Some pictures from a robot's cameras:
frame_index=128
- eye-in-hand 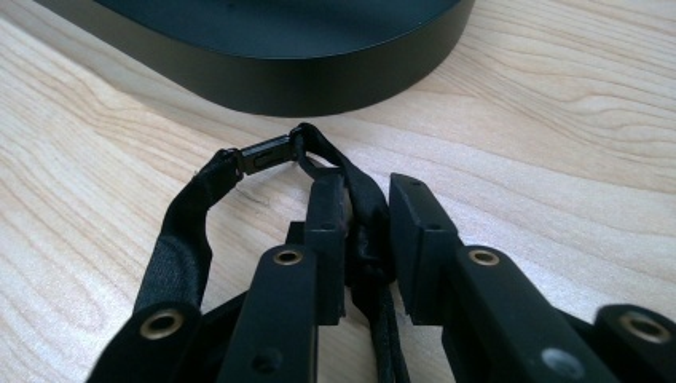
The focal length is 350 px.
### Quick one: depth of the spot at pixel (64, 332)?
Looks like 10.1 centimetres.

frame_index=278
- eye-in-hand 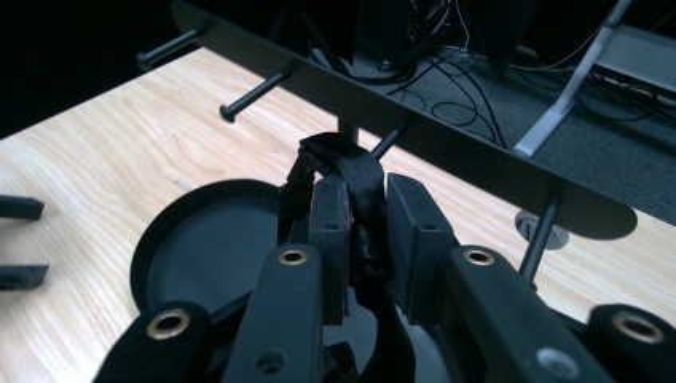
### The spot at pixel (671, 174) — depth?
Roughly 125.9 centimetres.

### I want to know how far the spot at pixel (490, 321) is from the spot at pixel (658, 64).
Close to 162.5 centimetres.

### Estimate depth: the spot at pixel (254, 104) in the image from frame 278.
Maybe 46.4 centimetres.

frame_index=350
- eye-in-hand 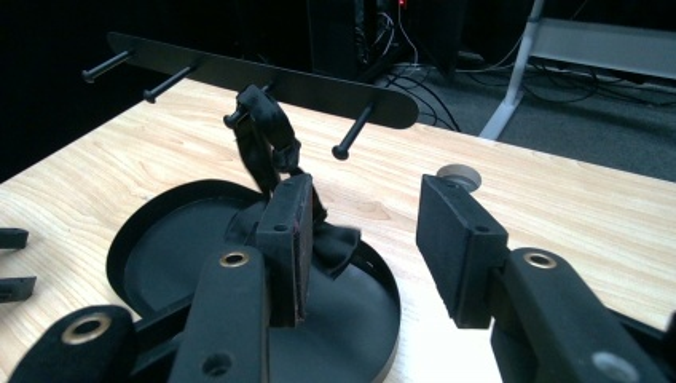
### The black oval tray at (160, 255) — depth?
35.7 centimetres, roughly.

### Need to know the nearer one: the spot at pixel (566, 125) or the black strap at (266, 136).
The black strap at (266, 136) is in front.

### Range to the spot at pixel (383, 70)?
The spot at pixel (383, 70) sits about 180.5 centimetres away.

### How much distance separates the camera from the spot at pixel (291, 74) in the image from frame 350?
Maybe 19.9 centimetres.

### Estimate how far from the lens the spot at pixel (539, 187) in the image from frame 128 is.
11.7 centimetres from the camera.

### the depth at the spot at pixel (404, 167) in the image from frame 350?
Approximately 41.8 centimetres.

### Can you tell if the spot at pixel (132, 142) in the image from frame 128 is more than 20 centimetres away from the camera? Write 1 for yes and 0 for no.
0

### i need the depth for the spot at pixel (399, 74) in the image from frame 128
It's roughly 12.2 centimetres from the lens.

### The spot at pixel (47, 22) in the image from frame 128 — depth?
15.2 centimetres or so.

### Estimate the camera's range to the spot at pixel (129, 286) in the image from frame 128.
I'd say 10.6 centimetres.

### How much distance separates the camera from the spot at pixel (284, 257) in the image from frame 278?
Maybe 7.1 centimetres.

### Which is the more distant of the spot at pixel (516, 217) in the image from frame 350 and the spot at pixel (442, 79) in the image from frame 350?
The spot at pixel (442, 79) in the image from frame 350.

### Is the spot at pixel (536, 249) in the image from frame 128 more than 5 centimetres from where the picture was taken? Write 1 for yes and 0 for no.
1

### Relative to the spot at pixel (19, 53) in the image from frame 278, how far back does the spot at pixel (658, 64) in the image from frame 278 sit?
The spot at pixel (658, 64) in the image from frame 278 is farther by 48.5 centimetres.

